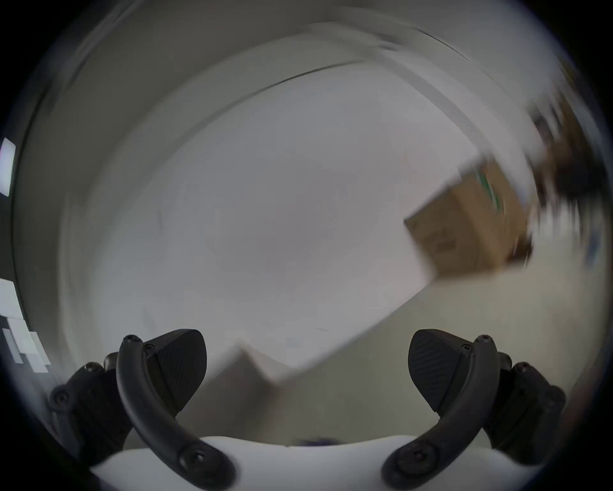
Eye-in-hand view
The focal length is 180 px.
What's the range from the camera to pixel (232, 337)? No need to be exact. About 124cm
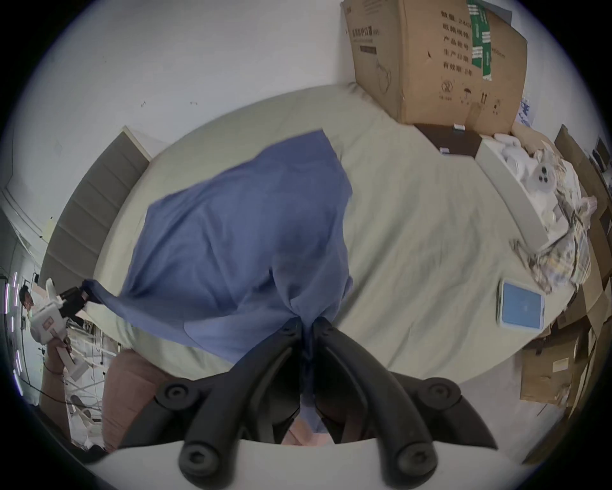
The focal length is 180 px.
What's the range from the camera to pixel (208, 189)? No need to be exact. About 41cm
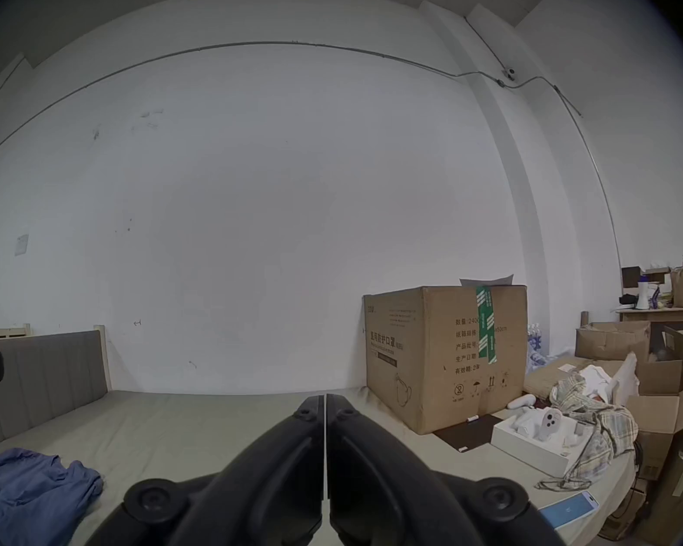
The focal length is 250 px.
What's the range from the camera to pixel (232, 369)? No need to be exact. About 111cm
